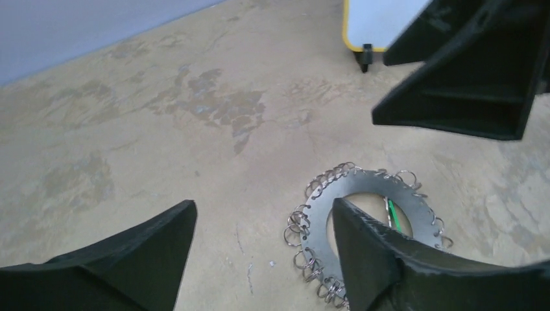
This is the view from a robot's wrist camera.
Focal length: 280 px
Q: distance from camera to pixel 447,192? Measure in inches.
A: 12.5 in
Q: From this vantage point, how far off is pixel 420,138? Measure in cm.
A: 36.1 cm
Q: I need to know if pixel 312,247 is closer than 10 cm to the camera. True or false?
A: false
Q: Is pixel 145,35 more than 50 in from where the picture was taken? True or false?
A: false
